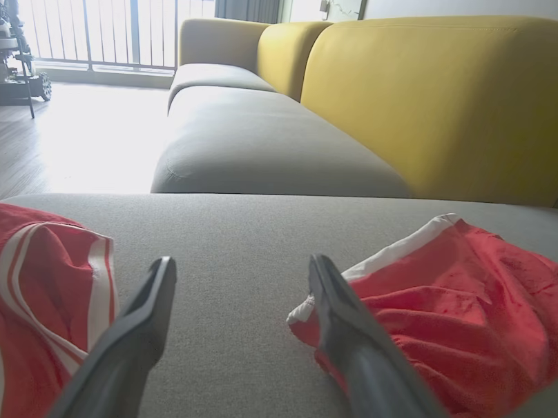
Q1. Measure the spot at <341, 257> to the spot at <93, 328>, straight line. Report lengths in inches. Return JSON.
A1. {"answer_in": 9.6}

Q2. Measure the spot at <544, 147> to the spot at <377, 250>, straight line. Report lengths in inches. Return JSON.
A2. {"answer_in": 22.0}

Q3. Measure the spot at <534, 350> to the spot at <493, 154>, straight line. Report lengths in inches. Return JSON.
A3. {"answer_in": 22.6}

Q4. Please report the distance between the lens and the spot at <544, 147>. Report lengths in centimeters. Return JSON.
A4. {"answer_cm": 71.6}

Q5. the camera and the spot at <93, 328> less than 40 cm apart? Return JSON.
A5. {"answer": true}

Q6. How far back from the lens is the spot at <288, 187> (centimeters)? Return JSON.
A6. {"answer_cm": 70.6}

